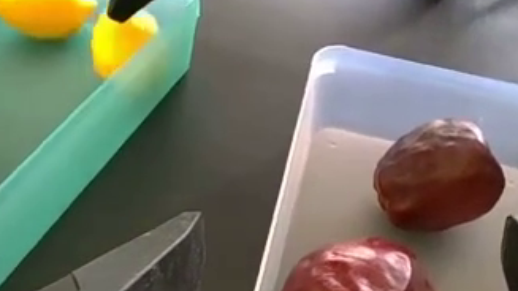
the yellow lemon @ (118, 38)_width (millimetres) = 32
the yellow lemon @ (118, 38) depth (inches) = 12.9
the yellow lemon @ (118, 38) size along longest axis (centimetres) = 4.6
